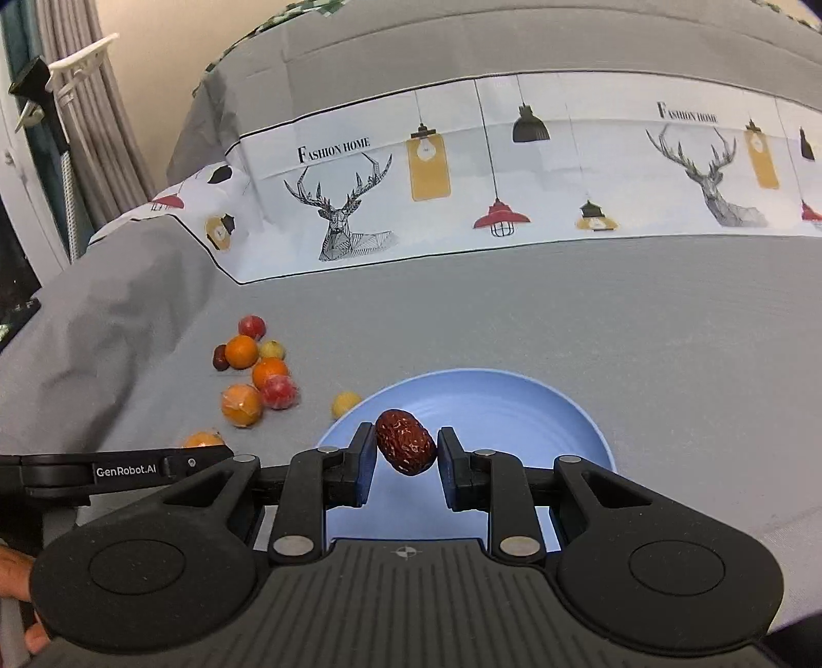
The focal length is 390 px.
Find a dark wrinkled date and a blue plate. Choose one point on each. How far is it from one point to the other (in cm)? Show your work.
Dark wrinkled date: pixel (404, 441), depth ≈ 14.3 cm
Blue plate: pixel (506, 411), depth ≈ 26.8 cm
Difference in the image plane ≈ 7.4 cm
Depth difference = 26.8 − 14.3 = 12.5 cm
Straight-line distance = √(difference in the image plane² + depth difference²) = √(7.4² + 12.5²) = 14.5 cm
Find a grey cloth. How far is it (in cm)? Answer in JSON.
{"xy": [107, 159], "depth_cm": 73.1}
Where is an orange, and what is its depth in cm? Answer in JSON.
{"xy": [241, 351], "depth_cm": 39.0}
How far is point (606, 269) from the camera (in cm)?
39.4
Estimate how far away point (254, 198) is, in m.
0.63
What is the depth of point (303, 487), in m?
0.08
